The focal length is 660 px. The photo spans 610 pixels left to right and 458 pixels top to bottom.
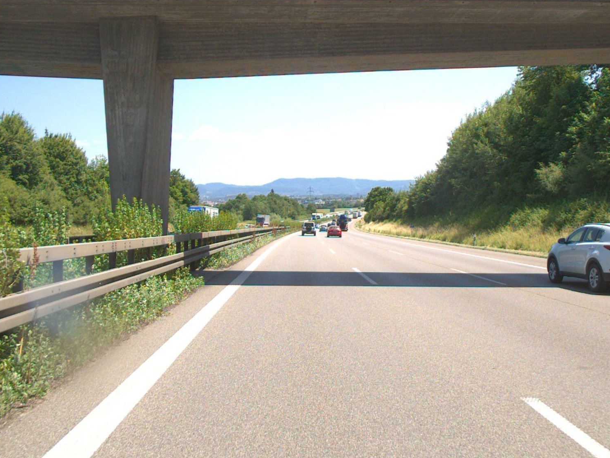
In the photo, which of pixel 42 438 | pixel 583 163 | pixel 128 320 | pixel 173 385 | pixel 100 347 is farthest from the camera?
pixel 583 163

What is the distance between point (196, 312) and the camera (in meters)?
11.5

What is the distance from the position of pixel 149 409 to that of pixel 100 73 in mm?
14623

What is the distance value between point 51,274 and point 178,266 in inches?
209

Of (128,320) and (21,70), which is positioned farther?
(21,70)

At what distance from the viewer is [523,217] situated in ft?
176

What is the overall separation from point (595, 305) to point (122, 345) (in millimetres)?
9593

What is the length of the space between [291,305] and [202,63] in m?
8.03

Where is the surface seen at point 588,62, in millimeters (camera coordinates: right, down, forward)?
(9026, -5045, 21016)

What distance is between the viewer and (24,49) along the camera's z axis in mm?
17241

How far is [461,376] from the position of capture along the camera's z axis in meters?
6.84

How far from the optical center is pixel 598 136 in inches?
1834

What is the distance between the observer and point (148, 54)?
1716cm

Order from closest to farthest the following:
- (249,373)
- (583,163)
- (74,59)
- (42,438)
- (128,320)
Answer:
(42,438) → (249,373) → (128,320) → (74,59) → (583,163)

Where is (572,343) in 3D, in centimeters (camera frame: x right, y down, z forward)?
(359, 146, 889)

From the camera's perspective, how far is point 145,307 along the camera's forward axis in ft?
34.1

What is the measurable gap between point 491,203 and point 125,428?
68.3 meters

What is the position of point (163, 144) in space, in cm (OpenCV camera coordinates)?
(-407, -230, 1903)

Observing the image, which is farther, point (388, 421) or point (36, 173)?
point (36, 173)

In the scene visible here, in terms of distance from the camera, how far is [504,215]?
6037 cm

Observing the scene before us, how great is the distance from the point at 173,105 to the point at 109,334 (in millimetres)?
12991

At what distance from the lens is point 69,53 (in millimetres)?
17399

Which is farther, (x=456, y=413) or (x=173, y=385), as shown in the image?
(x=173, y=385)
